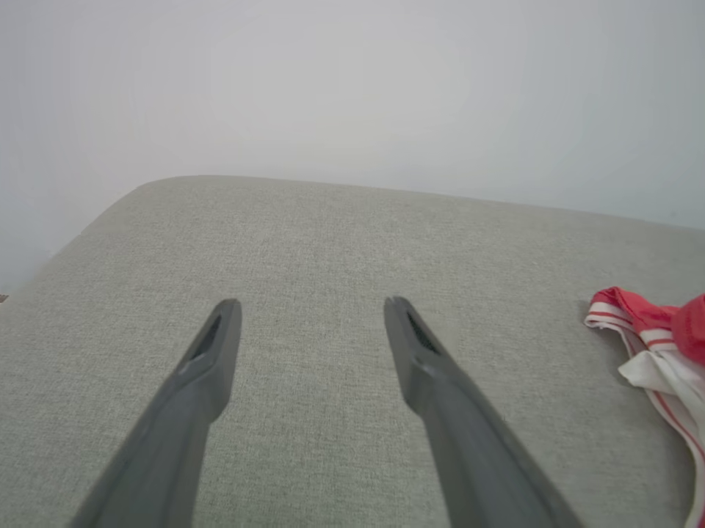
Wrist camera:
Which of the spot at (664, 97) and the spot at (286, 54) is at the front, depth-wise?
spot at (286, 54)

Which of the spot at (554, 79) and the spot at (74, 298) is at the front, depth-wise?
spot at (74, 298)

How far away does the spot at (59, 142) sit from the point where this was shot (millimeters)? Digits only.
523

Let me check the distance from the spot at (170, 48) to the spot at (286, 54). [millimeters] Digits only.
167

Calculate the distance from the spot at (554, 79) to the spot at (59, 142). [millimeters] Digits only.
782

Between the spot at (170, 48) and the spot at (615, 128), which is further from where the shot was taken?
spot at (615, 128)

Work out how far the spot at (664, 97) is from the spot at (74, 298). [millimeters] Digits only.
809

